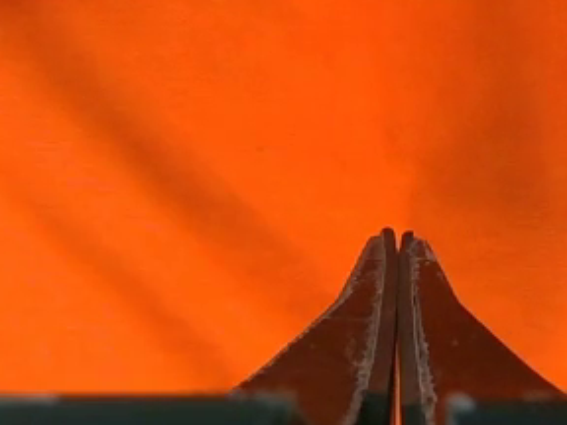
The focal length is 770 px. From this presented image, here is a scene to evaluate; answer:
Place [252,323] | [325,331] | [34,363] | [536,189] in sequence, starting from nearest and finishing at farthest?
[325,331], [536,189], [252,323], [34,363]

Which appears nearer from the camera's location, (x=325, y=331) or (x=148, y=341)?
(x=325, y=331)

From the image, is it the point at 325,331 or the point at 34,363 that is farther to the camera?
the point at 34,363

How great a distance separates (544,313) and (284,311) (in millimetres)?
58

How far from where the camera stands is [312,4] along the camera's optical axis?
156mm

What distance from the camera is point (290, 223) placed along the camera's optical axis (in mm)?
173

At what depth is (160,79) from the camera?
170mm

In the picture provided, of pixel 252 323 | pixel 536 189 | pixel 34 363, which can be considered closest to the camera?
pixel 536 189

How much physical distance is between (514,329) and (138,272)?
87 mm

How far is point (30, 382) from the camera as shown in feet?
0.68

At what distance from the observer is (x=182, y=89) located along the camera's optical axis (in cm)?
16.9

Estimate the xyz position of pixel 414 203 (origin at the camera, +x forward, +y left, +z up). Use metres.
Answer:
(0.163, -0.028, 0.002)

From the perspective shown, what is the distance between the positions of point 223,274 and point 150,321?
0.02 metres

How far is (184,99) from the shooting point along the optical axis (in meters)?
0.17

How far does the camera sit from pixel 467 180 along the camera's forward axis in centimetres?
15.9

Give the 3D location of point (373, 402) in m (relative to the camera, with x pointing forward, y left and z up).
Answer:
(0.075, -0.009, -0.018)

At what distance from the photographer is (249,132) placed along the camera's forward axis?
0.17 m

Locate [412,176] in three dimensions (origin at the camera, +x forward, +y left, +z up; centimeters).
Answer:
(16.2, -2.7, 0.8)

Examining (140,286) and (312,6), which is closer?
(312,6)

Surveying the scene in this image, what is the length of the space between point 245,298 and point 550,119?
8.0 cm

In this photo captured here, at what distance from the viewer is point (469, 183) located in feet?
0.52
